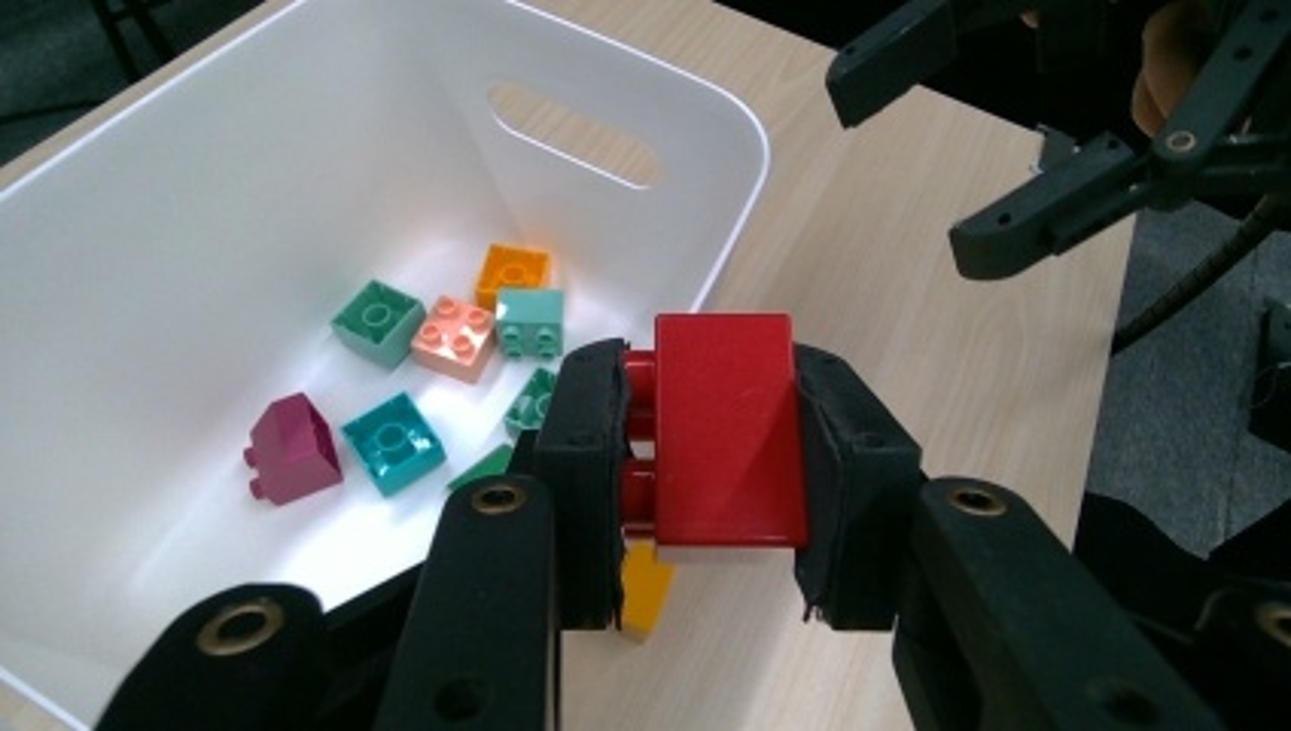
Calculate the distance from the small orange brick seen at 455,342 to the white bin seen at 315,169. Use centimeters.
They're about 9.4cm apart.
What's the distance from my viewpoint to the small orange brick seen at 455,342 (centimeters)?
The depth is 31.1cm.
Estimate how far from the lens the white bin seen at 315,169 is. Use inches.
Roughly 10.8in from the viewpoint.
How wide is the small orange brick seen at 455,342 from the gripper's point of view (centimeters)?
Probably around 3.3cm.
